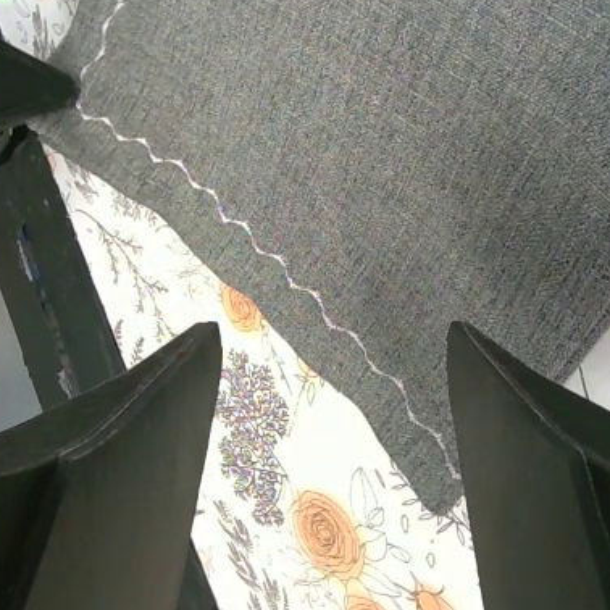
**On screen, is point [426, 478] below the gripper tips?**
Yes

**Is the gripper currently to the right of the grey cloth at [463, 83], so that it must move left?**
No

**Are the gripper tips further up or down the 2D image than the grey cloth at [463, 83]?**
Down

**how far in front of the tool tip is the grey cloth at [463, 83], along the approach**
77 mm

